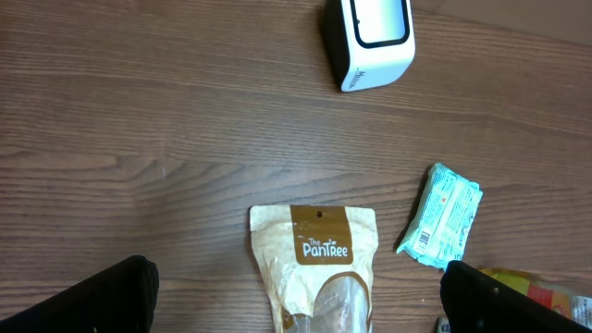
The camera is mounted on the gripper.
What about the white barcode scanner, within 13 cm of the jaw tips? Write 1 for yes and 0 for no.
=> 0
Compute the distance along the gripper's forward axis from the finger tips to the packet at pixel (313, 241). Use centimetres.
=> 17.7
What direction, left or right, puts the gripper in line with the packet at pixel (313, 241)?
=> right
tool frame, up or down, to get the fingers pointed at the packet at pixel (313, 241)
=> down
